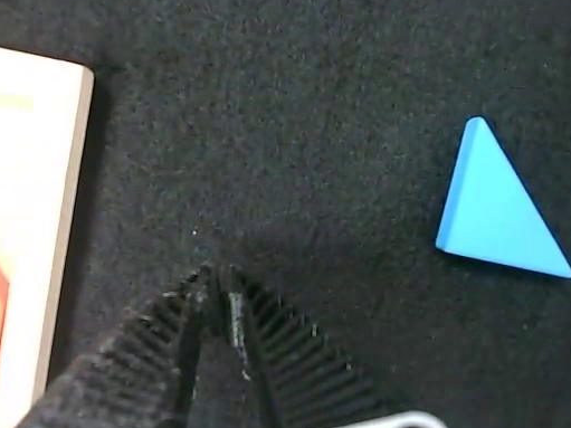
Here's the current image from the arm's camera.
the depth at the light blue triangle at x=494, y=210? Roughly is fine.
Roughly 13 centimeters.
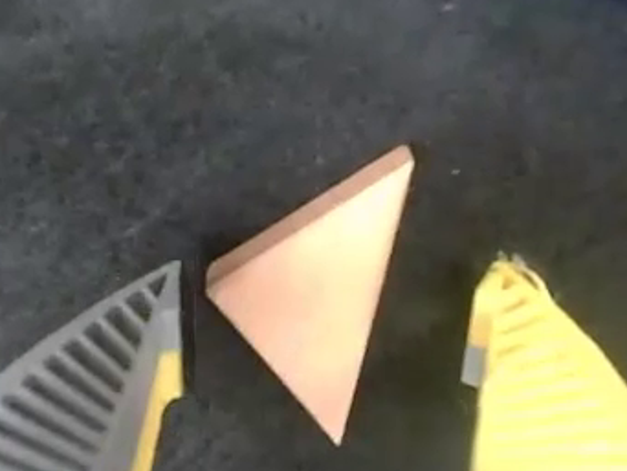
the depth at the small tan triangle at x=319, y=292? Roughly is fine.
Roughly 12 centimeters.
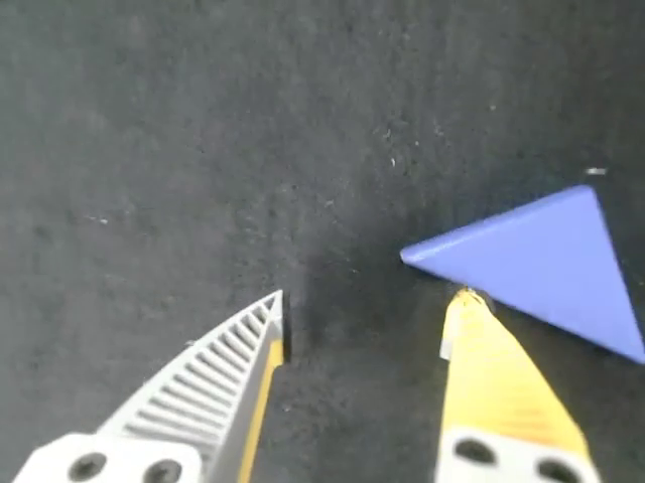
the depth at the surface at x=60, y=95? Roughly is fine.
Roughly 14 centimeters.
